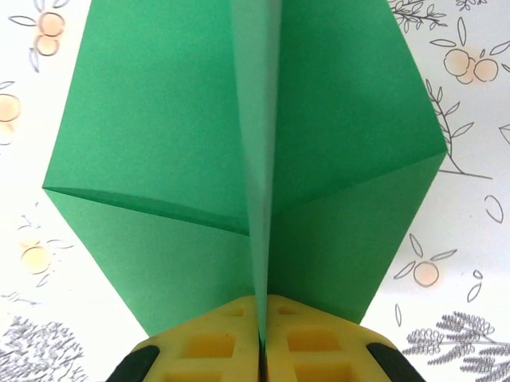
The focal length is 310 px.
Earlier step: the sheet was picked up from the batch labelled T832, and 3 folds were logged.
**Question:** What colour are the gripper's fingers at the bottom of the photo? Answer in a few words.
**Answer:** Yellow with black parts

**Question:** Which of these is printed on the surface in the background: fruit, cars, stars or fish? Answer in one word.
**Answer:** Fruit

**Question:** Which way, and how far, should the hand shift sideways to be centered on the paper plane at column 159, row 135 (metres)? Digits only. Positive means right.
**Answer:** -0.025

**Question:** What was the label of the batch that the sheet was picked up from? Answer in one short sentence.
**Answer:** The batch was labelled T832.

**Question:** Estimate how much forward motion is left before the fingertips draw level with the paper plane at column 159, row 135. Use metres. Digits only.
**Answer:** 0.005

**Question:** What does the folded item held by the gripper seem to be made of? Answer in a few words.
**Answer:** Paper or thin card

